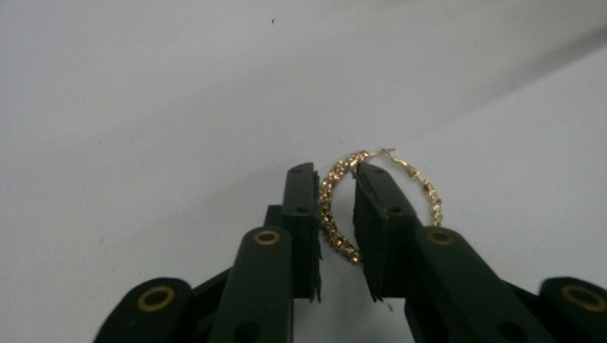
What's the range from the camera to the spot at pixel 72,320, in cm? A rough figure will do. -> 10 centimetres, roughly.
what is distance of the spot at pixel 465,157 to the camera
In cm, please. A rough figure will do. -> Around 12 centimetres.
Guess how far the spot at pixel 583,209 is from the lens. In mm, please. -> About 115 millimetres from the camera.
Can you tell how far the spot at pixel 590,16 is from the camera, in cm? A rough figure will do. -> 15 centimetres or so.
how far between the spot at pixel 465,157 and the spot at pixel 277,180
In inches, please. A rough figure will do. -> roughly 3 inches
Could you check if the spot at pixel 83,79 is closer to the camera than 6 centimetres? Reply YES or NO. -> NO
